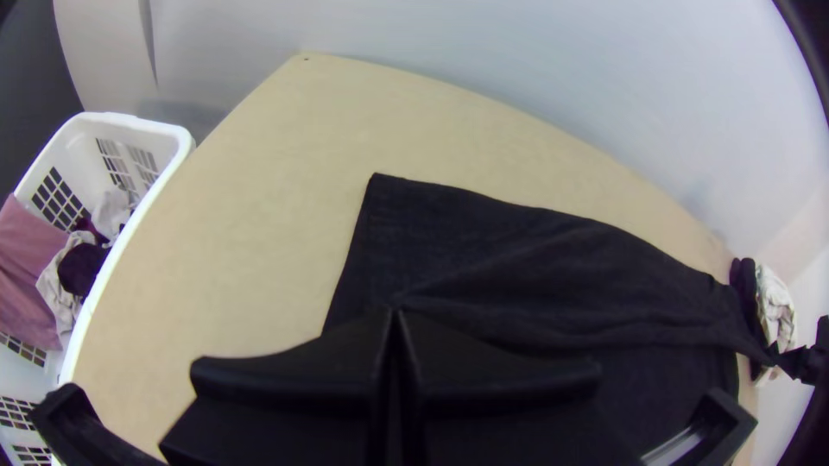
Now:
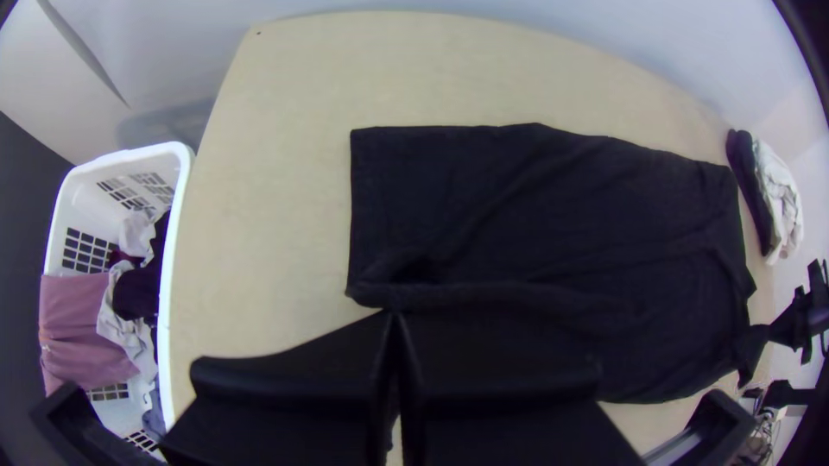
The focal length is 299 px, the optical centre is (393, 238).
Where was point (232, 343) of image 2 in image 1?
[151, 365]
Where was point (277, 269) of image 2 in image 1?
[232, 302]
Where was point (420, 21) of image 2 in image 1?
[466, 98]
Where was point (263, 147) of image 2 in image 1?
[267, 165]
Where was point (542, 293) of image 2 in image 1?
hidden
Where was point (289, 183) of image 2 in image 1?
[281, 211]
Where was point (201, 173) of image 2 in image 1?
[193, 166]
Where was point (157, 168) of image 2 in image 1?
[155, 149]
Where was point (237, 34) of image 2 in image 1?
[283, 55]
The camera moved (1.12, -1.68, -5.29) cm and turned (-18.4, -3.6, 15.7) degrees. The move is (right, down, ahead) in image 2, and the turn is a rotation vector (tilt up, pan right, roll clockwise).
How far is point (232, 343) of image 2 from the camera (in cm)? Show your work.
Match in image 1: (151, 365)
Lens distortion: too large to triangulate
Estimated depth: about 23.4 cm
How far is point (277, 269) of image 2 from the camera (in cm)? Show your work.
Match in image 1: (232, 302)
Lens distortion: too large to triangulate
Estimated depth: about 25.2 cm
